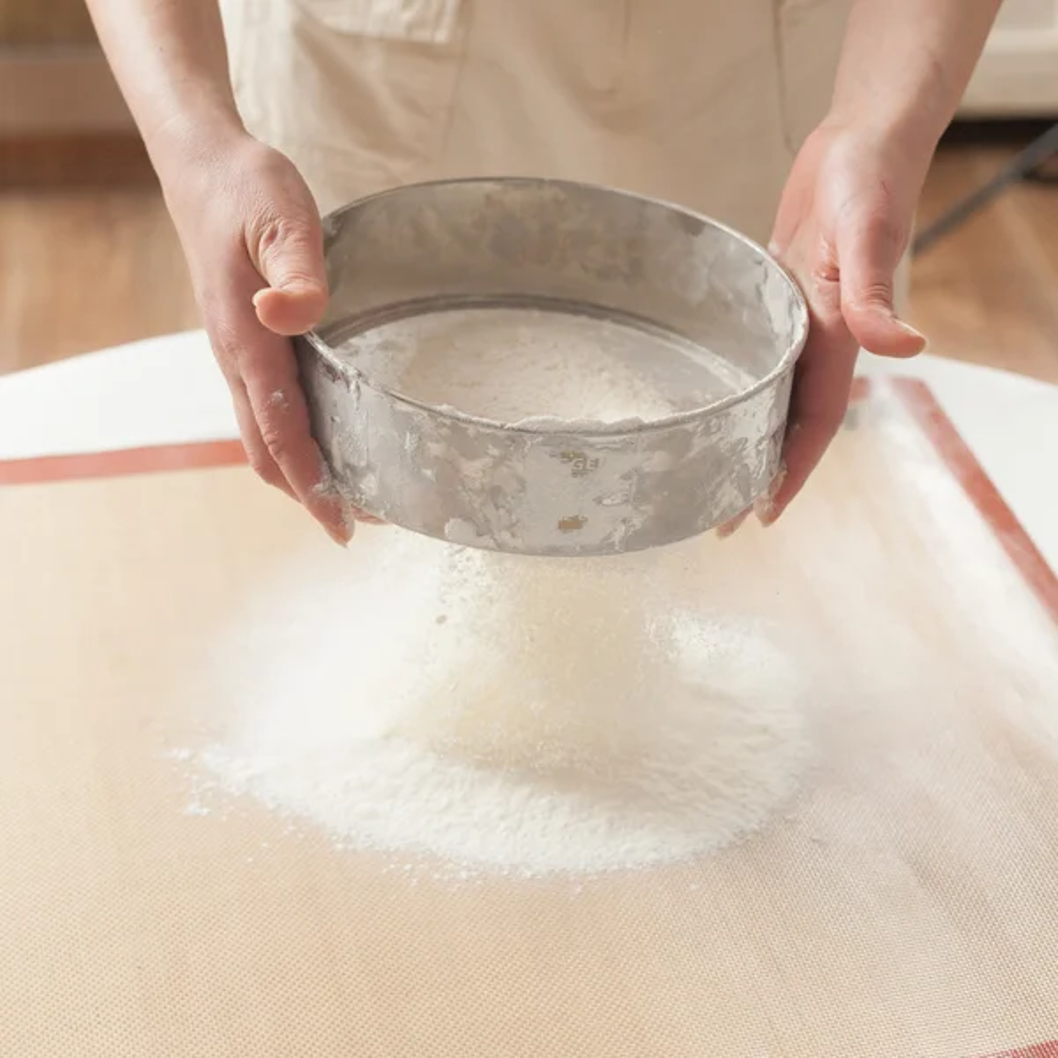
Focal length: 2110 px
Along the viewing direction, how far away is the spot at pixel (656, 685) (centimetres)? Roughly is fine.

About 102 cm

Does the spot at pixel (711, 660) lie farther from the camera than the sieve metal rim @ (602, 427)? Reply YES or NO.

YES

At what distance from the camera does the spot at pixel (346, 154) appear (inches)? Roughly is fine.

About 45 in

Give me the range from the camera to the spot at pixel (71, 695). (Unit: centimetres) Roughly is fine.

About 100 cm

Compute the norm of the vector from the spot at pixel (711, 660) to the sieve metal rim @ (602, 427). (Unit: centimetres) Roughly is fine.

About 26 cm

